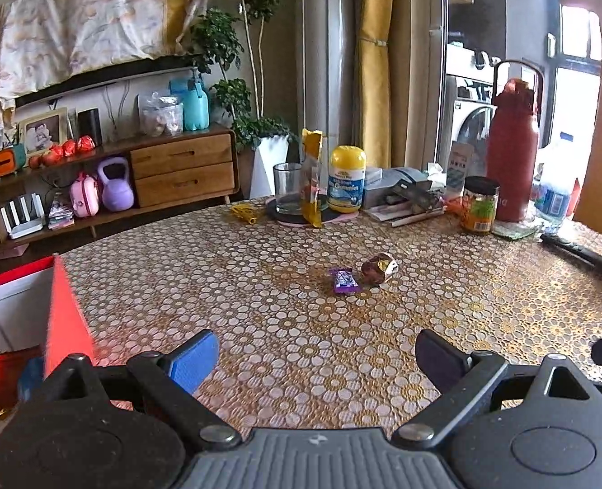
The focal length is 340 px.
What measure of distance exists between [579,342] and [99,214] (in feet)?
5.70

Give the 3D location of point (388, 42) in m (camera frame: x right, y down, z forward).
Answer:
(0.409, -0.980, 1.392)

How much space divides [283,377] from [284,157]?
61.11 inches

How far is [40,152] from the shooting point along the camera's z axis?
1.34 metres

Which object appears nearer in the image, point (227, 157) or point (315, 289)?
point (315, 289)

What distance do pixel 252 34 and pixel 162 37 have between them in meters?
0.45

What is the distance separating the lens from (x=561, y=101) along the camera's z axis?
182.4 centimetres

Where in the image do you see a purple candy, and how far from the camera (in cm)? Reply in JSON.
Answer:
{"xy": [345, 279], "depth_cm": 37.7}

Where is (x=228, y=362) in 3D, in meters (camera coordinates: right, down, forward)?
(-0.065, 0.103, 0.282)

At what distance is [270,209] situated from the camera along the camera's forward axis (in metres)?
0.57

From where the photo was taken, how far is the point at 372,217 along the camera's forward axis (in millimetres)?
546

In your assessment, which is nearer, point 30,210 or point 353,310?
point 353,310

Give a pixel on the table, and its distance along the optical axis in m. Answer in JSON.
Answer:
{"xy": [479, 294], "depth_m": 0.352}

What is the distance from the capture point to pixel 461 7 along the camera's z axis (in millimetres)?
1703

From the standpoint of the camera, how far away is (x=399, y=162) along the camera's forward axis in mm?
1581

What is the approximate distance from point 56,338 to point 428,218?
53.4cm

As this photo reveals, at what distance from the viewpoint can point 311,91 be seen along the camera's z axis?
1.55m

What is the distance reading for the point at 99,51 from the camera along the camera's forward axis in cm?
120.0

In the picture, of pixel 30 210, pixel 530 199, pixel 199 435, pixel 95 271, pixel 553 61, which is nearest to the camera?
pixel 199 435

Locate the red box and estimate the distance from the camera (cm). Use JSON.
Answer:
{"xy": [66, 313], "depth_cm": 21.8}
